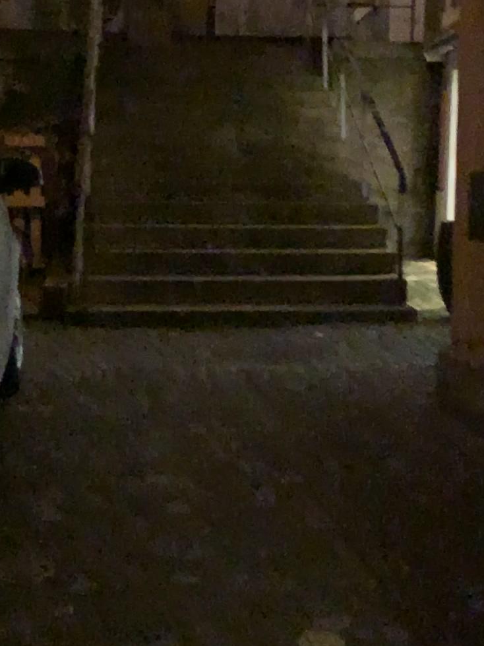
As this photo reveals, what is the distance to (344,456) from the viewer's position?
4191 mm

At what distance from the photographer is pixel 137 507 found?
3636 millimetres

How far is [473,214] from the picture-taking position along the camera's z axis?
4618 millimetres

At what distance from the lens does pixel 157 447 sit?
14.1 feet

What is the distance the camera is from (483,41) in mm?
4480

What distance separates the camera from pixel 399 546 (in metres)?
3.34

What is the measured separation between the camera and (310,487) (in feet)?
12.6
